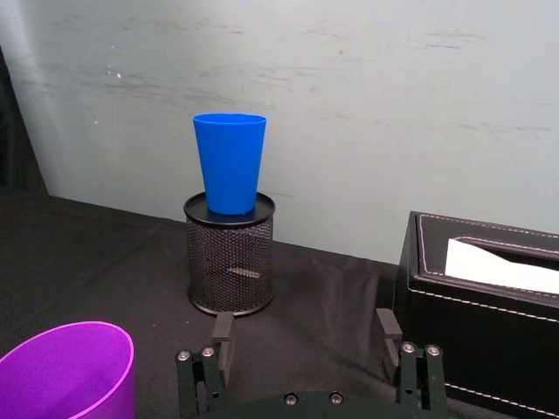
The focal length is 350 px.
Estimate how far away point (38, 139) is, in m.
0.92
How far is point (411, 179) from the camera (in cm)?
67.4
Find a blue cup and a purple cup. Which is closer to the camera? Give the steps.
Blue cup: at (230, 139), depth ≈ 27.0 cm
Purple cup: at (68, 373), depth ≈ 18.9 cm
Comparison: 18.9 < 27.0
Closer to the camera: purple cup
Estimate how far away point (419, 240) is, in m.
0.28
